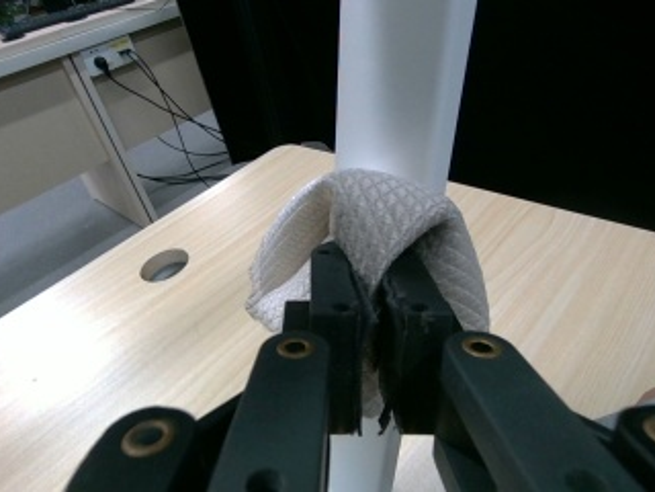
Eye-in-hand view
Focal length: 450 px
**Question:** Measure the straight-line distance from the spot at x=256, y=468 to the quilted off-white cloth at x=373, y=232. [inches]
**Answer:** 2.3

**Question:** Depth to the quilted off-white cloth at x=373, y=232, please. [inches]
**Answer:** 3.9

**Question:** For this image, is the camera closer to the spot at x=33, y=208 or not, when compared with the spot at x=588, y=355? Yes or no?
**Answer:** no

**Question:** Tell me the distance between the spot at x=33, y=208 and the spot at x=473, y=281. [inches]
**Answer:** 99.3

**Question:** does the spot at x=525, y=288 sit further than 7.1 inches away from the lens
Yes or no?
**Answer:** yes

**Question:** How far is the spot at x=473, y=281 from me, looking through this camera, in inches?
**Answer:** 4.3

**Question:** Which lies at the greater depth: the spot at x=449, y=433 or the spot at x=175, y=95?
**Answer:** spot at x=175, y=95

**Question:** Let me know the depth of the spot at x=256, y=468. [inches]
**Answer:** 1.9

